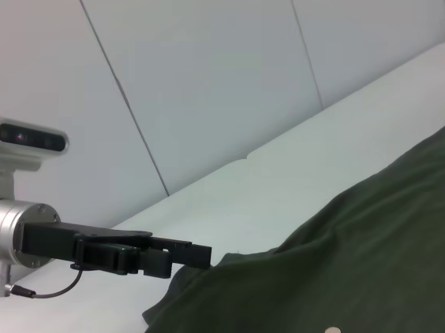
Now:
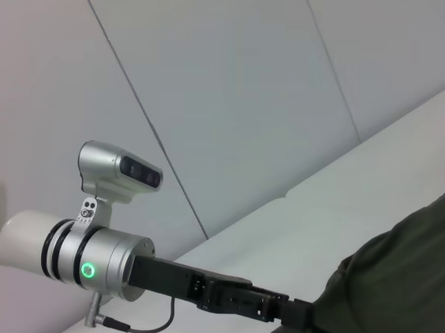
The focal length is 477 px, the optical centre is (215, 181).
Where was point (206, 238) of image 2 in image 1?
[167, 195]
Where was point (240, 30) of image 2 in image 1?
out of view
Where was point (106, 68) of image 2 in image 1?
[70, 17]
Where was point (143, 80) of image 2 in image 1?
[110, 33]
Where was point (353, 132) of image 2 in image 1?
[316, 99]
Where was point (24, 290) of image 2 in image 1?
out of view
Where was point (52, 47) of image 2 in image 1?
out of view
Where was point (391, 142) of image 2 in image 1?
[351, 110]
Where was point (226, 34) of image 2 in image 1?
out of view
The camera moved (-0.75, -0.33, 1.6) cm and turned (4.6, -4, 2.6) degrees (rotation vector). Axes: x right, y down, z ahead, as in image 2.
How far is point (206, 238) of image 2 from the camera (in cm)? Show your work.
In image 1: (167, 195)
Lens distortion: small
Corrected for the turn = (167, 195) rotated by (-4.6, 4, -2.6) degrees = (202, 235)
Parallax in x = 202 - 206 = -4 px, too small to triangulate
Depth by eye ≈ 89.3 cm
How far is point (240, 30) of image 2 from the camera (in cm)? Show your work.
In image 1: out of view, so can't triangulate
Depth by eye ≈ 86.5 cm
